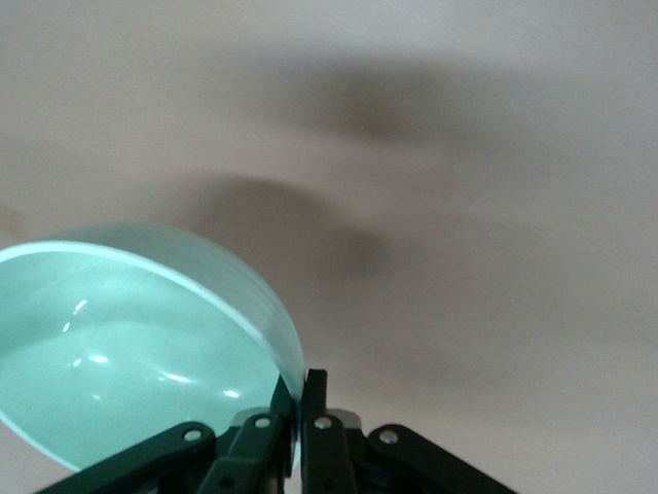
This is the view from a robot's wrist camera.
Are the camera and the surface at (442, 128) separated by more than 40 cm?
No.

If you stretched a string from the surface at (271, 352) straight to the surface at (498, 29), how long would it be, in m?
0.183 m.

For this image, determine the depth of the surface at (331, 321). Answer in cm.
28.1 cm.

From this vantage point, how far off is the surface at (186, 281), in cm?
11.7 cm.

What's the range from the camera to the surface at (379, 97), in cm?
21.1 cm.

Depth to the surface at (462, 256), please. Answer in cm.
24.6 cm.

